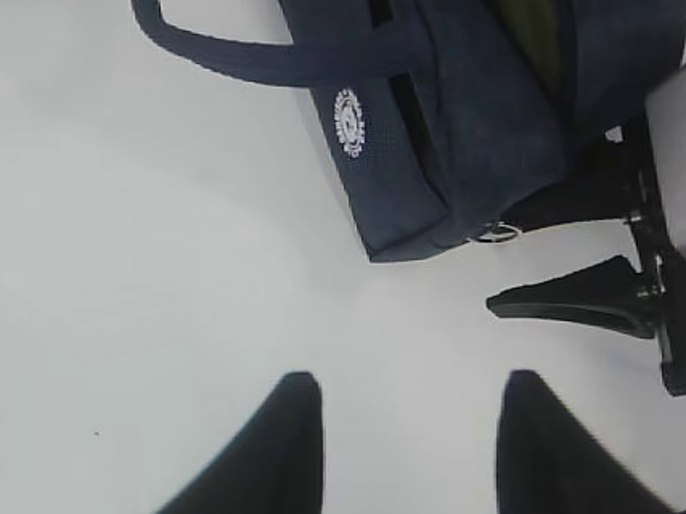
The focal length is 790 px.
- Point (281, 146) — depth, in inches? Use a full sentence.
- From where the picture was taken, point (281, 146) is about 17.7 in away.
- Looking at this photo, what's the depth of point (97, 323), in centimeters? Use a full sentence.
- Point (97, 323) sits 42.8 cm from the camera.
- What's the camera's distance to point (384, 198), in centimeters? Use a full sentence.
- The camera sees point (384, 198) at a depth of 37.4 cm.
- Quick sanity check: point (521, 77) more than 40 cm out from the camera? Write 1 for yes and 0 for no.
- 0
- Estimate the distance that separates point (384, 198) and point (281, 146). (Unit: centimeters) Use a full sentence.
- The estimated distance from point (281, 146) to point (384, 198) is 9.8 cm.
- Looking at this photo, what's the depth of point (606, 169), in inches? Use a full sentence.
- In this image, the depth of point (606, 169) is roughly 11.5 in.
